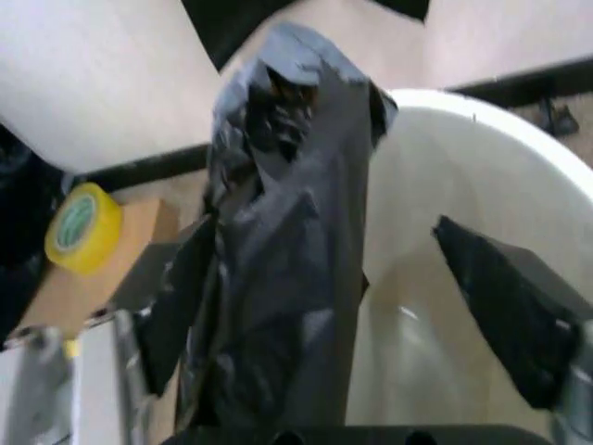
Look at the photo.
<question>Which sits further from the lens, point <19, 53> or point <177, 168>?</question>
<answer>As for point <177, 168> and point <19, 53>, the farther away is point <177, 168>.</answer>
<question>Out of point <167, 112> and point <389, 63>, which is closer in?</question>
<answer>Of point <389, 63> and point <167, 112>, the one nearer the lens is point <389, 63>.</answer>
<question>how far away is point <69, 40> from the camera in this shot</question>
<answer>The camera's distance to point <69, 40> comes out to 17.5 inches.</answer>
